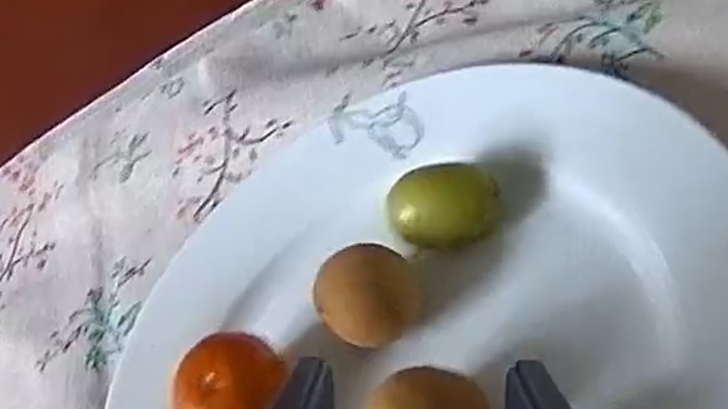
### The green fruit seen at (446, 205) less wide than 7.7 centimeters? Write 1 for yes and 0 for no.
1

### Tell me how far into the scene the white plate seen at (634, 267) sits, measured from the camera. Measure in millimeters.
That's 228 millimeters.

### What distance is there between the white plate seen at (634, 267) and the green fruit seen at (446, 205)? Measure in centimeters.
Looks like 5.3 centimeters.

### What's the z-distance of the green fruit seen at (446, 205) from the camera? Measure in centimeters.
Depth: 24.9 centimeters.

